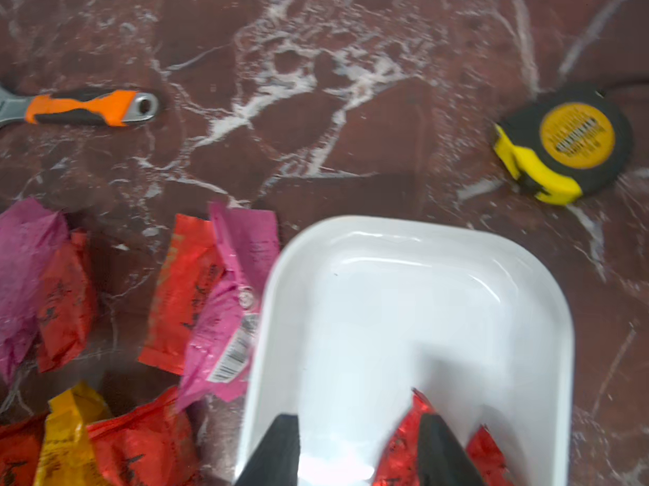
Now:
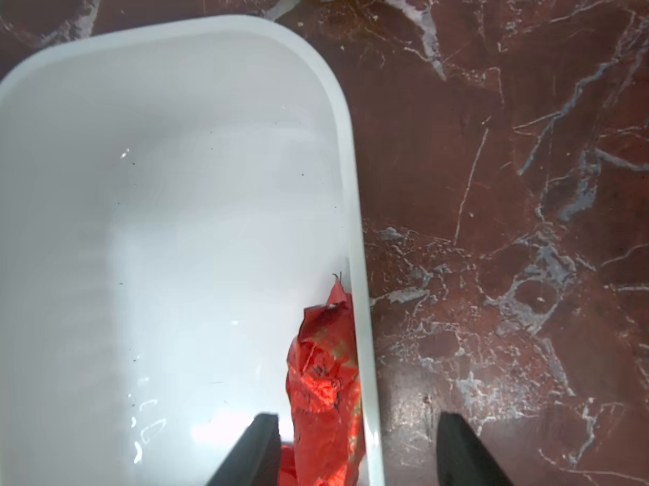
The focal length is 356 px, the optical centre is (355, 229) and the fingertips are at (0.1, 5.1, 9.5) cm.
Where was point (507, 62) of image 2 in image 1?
out of view
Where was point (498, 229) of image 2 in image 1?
[631, 416]
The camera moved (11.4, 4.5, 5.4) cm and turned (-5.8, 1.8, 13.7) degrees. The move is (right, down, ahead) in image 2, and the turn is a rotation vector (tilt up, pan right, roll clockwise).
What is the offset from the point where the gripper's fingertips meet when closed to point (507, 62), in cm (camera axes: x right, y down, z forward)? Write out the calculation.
In image 1: out of view, so can't triangulate
Depth ~ 19.1 cm
Right of the camera ~ 8.2 cm
Down from the camera ~ -8.4 cm
From the fingertips = (right, down, depth) - fingertips = (8.2, -8.4, 19.1) - (0.1, 5.1, 9.5) = (8.1, -13.5, 9.6) cm
Between the fingers? no
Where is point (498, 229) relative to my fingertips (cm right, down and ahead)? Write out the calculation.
In image 1: (631, 416)
Lens distortion: small
With the camera's turn undone = (631, 416) rotated by (5.8, -1.8, -13.7) degrees = (634, 305)
Parallax in x = 634 - 498 = 136 px
Pixels from centre = 634 - 355 = 279 px
Depth = (focal length * move right - pixels from centre * move ahead) / parallax = (356 * 11.4 - 279 * 5.4) / 136 = (4058.4 - 1506.6) / 136 = 2551.8 / 136 = 18.8 cm
Right of the camera = (x - centre x) * depth / focal length = (498 - 355) * 18.8 / 356 = 7.6 cm
Down from the camera = (y - centre y) * depth / focal length = (229 - 229) * 18.8 / 356 = 0.0 cm
From the fingertips = (right, down, depth) - fingertips = (7.6, 0.0, 18.8) - (0.1, 5.1, 9.5) = (7.5, -5.1, 9.3) cm
Between the fingers? no
